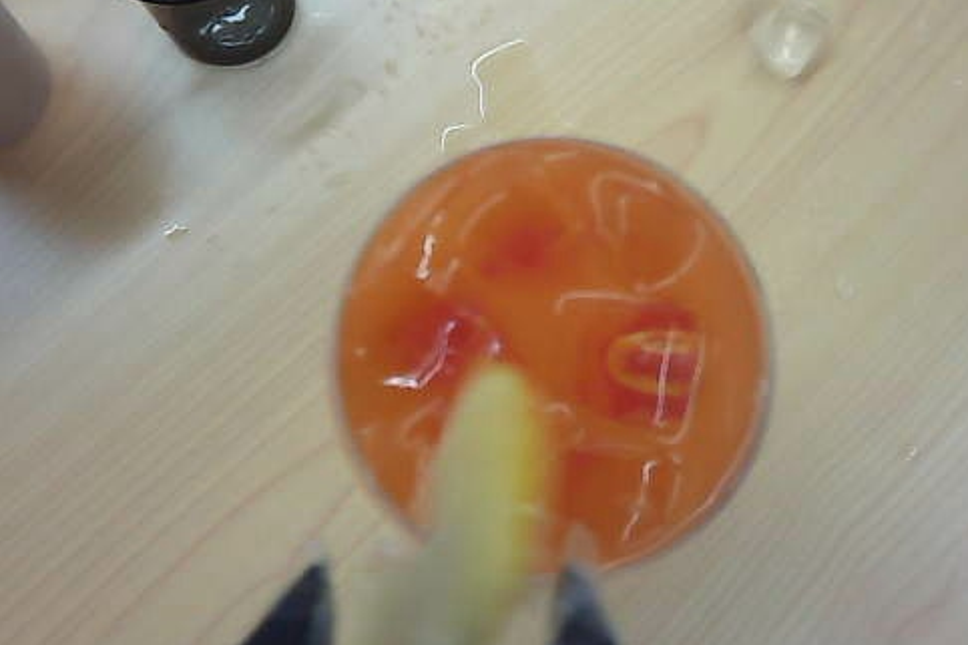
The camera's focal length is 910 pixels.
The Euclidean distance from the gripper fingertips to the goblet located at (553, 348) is 5.3 cm.
